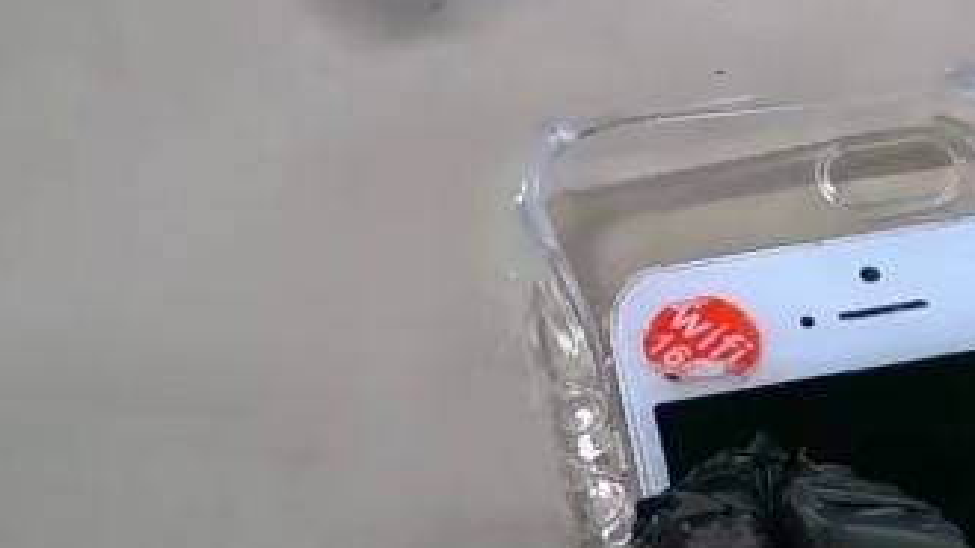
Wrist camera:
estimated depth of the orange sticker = 4.1 in
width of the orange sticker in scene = 0.4 in
